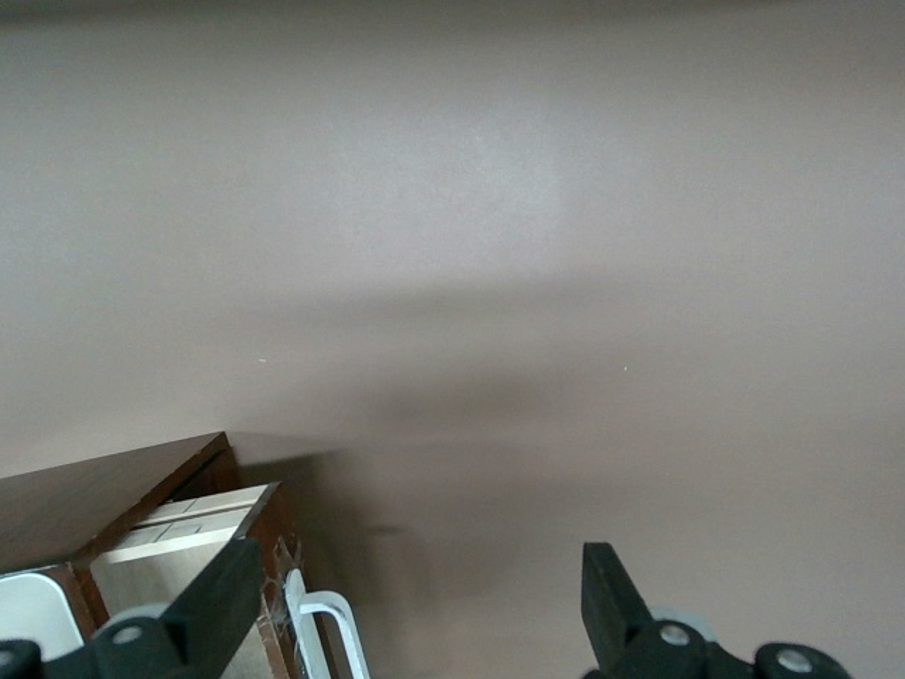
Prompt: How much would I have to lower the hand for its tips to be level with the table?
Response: 34.0 cm.

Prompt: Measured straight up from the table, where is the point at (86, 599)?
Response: 20.8 cm.

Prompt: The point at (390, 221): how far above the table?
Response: 0.0 cm.

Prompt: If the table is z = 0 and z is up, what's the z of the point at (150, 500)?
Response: 12.8 cm.

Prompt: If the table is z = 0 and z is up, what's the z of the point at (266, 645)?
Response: 19.2 cm.

